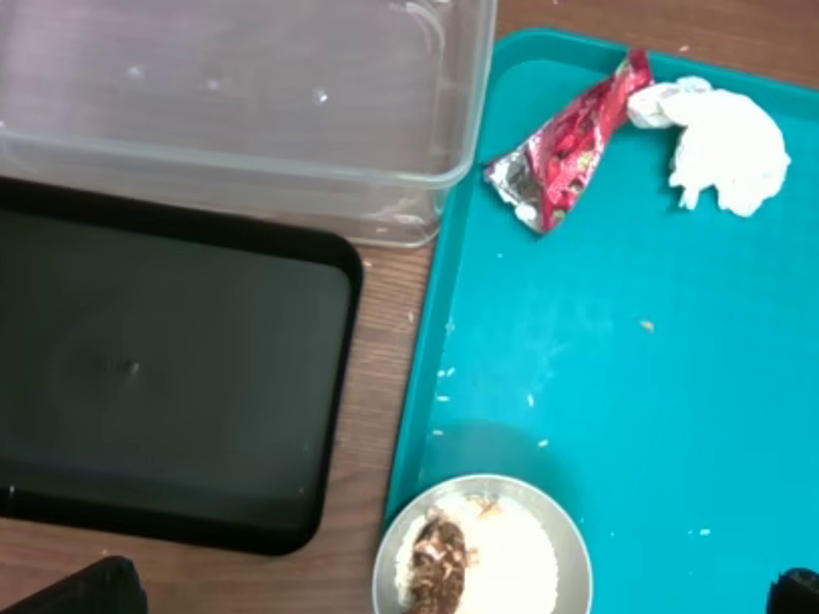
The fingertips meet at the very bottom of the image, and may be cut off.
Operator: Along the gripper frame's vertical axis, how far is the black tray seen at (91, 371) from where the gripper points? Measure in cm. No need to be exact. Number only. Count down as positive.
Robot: 10
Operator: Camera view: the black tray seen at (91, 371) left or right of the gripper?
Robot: left
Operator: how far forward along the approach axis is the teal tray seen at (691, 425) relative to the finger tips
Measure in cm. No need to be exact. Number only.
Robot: 29
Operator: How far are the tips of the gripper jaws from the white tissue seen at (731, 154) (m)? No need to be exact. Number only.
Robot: 0.39
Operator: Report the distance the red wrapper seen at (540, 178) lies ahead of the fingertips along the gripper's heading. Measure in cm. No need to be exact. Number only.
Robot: 35
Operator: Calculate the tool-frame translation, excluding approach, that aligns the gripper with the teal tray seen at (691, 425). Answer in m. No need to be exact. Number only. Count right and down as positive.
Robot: [0.15, 0.15]
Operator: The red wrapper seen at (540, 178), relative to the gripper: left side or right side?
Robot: right
